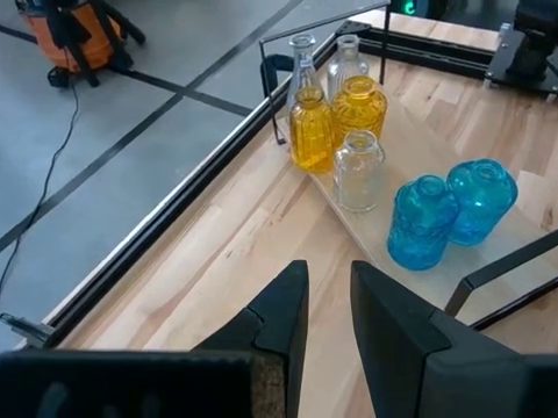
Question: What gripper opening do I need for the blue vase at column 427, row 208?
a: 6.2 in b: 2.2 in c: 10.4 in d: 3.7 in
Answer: b

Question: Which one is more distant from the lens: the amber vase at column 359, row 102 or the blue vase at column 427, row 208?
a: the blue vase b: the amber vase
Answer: b

